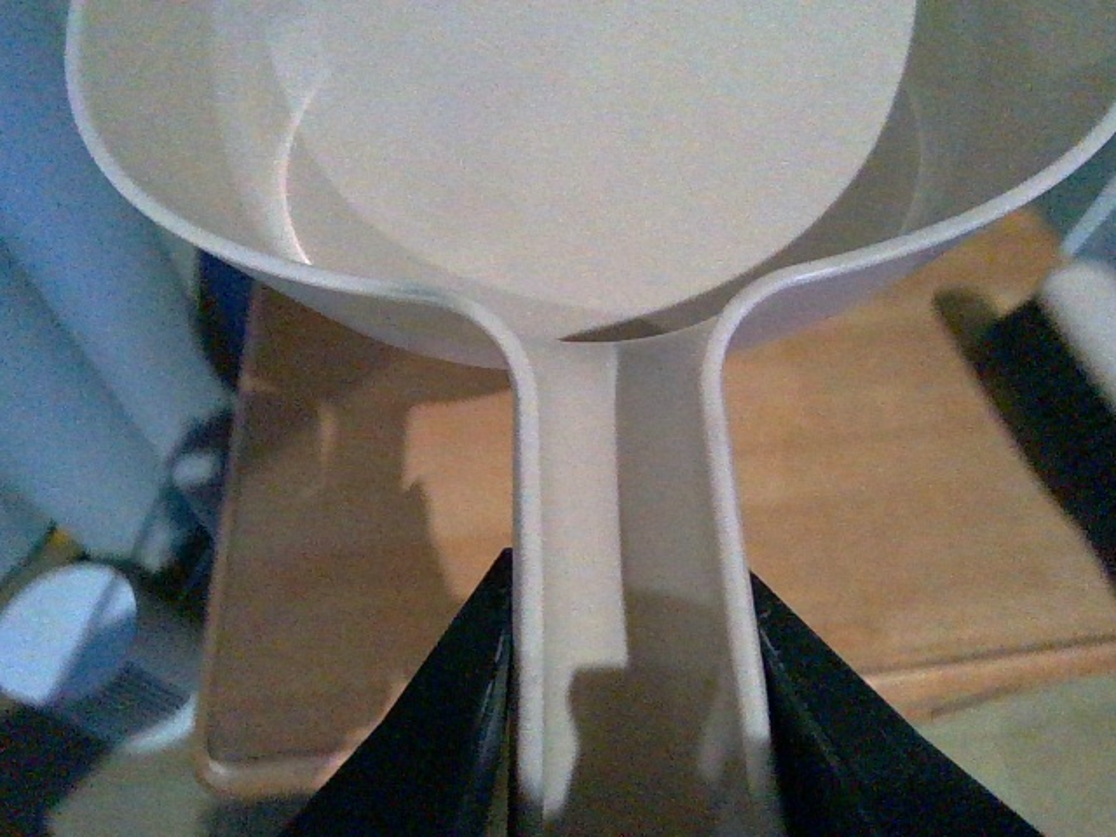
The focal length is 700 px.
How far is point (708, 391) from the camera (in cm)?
8.8
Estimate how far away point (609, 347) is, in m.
0.12
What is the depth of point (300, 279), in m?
0.10
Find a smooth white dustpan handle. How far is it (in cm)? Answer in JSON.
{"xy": [646, 740], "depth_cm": 8.5}
